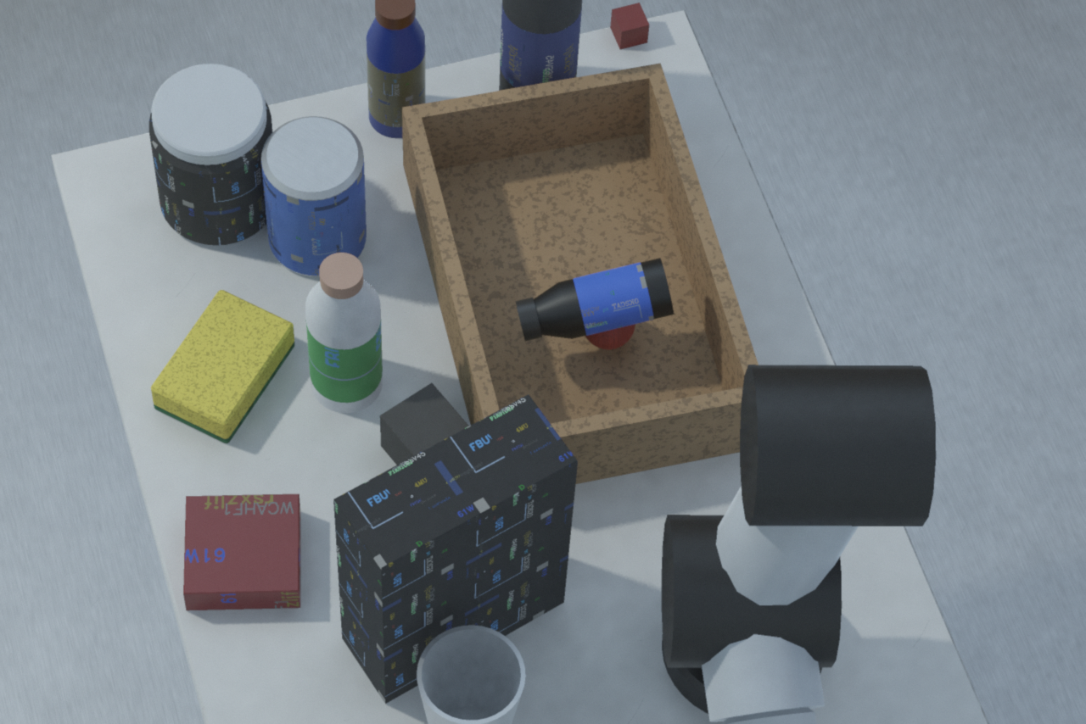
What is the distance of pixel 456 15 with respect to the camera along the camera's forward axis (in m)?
3.187

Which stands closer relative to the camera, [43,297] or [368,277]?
[368,277]

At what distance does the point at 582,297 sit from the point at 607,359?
81mm

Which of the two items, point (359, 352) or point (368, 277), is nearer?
point (359, 352)

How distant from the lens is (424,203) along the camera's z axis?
80.03 inches

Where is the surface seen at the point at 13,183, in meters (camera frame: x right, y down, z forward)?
(-0.585, -0.197, 3.045)

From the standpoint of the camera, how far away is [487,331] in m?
2.046

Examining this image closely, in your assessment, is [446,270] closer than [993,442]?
Yes

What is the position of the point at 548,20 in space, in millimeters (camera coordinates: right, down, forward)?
(4, -252, 2036)

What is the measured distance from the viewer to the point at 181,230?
6.787ft

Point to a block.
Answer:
(629, 25)

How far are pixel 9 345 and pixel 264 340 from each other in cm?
100.4

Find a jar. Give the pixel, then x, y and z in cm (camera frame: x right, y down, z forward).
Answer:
(210, 153), at (-23.8, -14.9, 197.9)

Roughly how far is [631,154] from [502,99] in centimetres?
12.4

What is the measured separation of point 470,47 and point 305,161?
3.933 ft

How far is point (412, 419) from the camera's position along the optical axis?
1.956m

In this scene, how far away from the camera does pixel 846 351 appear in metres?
2.972

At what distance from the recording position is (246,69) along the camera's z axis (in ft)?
10.290

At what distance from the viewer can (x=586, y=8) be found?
3.200 m
